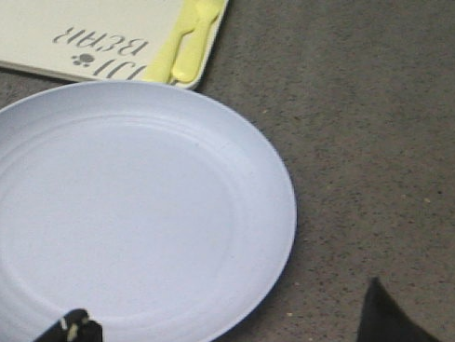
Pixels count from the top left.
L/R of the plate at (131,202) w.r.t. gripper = left
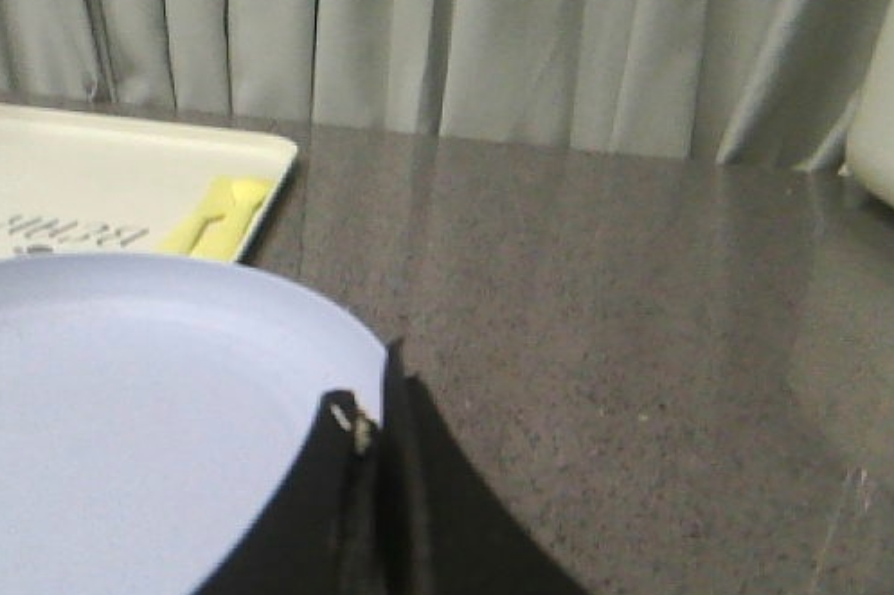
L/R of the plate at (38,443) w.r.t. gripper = left
